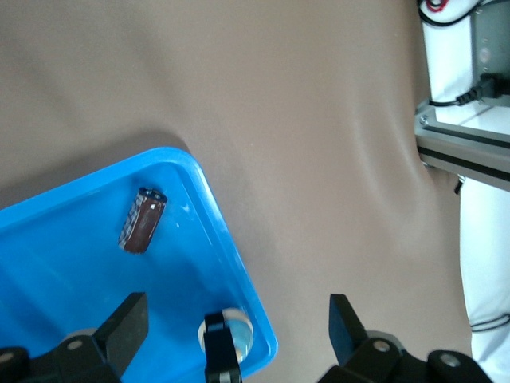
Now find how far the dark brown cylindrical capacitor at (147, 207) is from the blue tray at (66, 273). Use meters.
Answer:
0.118
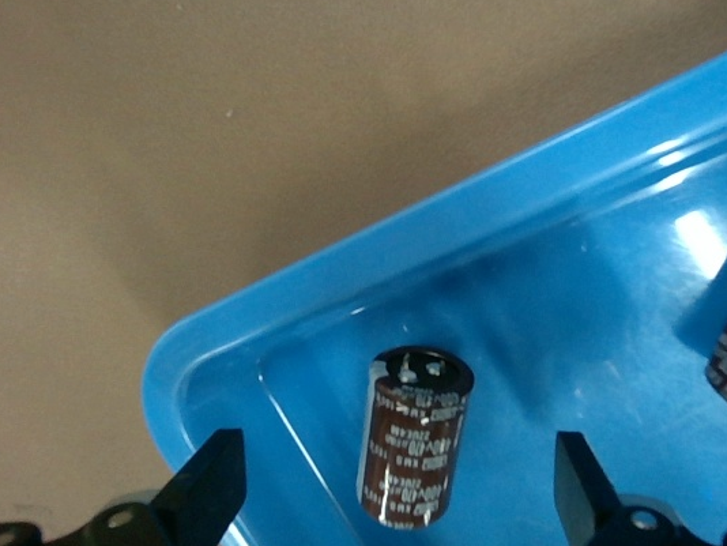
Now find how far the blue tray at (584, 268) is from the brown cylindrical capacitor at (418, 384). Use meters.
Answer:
0.056
